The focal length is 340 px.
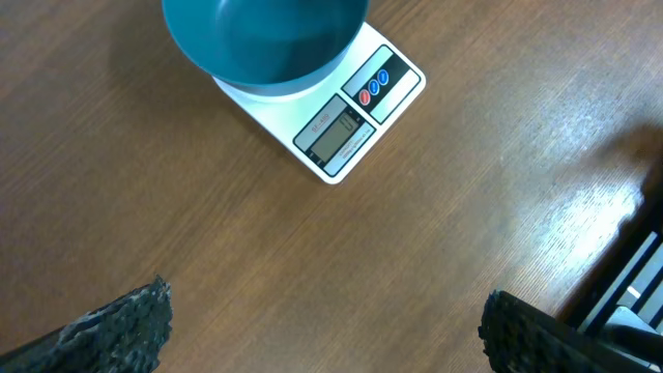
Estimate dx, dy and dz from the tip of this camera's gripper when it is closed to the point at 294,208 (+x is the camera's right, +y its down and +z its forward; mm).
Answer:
(-37, -12, 250)

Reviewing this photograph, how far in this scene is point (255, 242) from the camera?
0.340 m

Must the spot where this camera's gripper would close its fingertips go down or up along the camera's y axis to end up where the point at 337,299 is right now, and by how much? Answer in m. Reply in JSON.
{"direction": "down", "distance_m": 0.078}

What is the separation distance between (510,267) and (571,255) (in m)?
0.065

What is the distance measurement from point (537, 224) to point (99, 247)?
0.448 m

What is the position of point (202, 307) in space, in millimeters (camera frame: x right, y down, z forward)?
(-128, 119, 331)

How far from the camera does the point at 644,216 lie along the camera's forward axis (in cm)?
34.5

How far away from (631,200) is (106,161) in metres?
0.553

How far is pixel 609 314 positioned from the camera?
31.1 centimetres

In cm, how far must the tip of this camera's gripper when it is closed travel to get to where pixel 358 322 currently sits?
25.5

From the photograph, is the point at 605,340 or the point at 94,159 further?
the point at 94,159

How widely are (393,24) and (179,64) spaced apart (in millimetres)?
241

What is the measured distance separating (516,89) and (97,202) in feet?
1.512

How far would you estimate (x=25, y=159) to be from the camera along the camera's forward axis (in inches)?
13.92

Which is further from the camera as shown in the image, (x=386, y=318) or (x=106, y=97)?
(x=106, y=97)

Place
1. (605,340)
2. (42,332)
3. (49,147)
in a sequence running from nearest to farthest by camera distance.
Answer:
(605,340) → (42,332) → (49,147)

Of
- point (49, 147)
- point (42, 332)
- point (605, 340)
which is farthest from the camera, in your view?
point (49, 147)

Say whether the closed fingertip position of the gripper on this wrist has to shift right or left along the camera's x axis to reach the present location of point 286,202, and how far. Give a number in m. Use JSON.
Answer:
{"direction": "left", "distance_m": 0.046}

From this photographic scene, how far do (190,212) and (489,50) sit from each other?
0.367 m

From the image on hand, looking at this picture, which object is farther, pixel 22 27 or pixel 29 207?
pixel 22 27

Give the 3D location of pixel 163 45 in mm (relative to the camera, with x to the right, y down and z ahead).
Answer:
(-188, -158, 372)

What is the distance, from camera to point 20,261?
338 mm

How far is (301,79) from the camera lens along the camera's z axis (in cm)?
25.8

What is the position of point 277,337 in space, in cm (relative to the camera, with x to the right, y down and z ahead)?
(-5.3, 14.6, 32.7)

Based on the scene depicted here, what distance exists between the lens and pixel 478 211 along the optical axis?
1.131ft

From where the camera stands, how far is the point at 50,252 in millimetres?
340

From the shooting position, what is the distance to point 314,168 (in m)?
0.333
